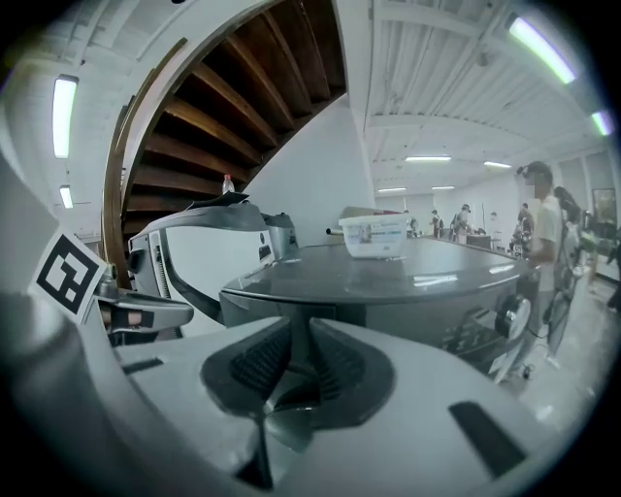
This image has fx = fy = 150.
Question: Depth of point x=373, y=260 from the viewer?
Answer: 307mm

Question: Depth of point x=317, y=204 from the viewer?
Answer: 1516mm

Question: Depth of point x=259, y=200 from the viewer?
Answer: 1572mm

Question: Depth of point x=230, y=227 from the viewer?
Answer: 460mm

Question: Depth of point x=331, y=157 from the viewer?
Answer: 1412mm

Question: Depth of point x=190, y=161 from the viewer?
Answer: 847mm

